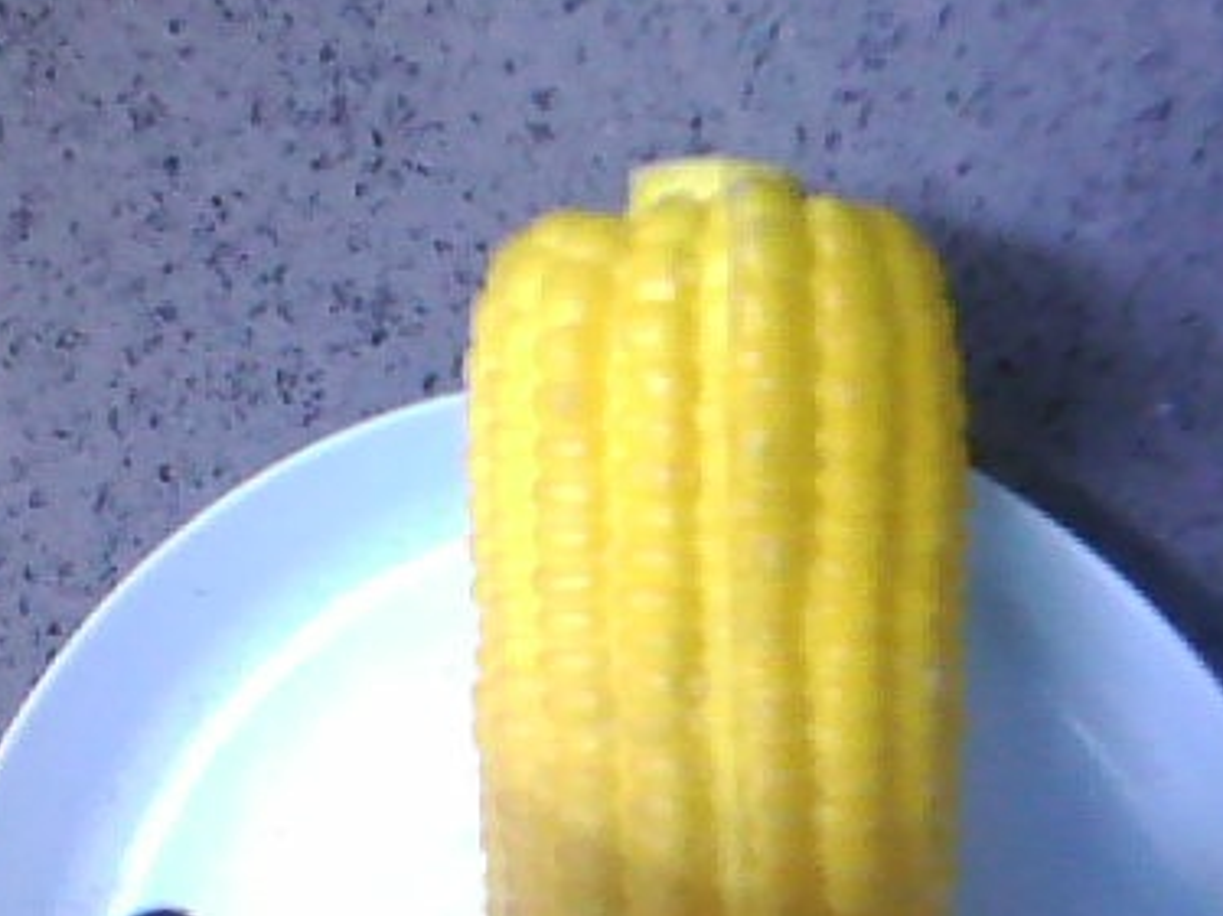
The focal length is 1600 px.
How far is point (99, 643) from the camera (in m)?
0.214
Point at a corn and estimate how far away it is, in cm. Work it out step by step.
Location: (719, 467)
Edges: (484, 777), (953, 777)
Apparent size = 953 − 484 = 469 px
Physical size ≈ 4.7 cm
Distance = focal length × physical size ÷ apparent size = 1600 × 4.7 ÷ 469 = 16.0 cm
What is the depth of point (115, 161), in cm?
24.3
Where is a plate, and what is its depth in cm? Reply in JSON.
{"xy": [239, 751], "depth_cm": 22.3}
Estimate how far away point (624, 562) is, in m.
0.150
